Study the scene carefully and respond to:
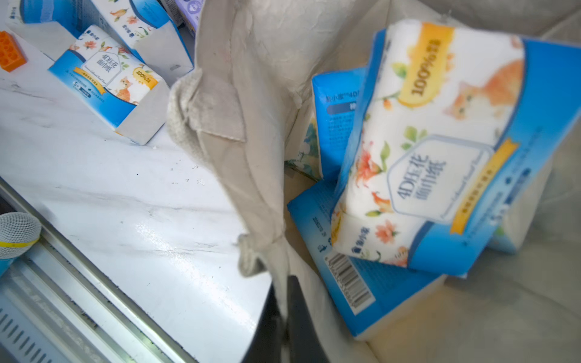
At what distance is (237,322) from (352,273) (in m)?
0.212

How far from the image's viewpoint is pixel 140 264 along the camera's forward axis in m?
0.296

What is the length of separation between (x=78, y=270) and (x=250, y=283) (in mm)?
247

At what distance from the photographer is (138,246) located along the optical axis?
0.300 metres

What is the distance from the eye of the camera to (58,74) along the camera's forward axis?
10.61 inches

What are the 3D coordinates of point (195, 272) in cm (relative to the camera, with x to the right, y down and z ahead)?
(-12.9, 13.4, 29.8)

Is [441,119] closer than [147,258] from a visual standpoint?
Yes

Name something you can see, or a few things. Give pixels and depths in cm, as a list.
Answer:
- cat-print pack (434, 142): 9.2 cm

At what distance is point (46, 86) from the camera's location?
13.18 inches

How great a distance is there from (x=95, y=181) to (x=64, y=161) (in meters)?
0.059

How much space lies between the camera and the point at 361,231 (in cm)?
12.6

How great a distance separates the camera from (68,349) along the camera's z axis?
0.273 meters

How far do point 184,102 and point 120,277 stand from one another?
12.81 inches

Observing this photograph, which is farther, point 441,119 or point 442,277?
point 442,277

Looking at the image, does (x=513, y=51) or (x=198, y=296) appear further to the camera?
(x=198, y=296)

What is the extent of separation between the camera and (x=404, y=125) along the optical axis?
0.092 m

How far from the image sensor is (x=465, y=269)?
0.122 m

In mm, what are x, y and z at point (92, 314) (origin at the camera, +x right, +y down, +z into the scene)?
(-266, 184, 283)
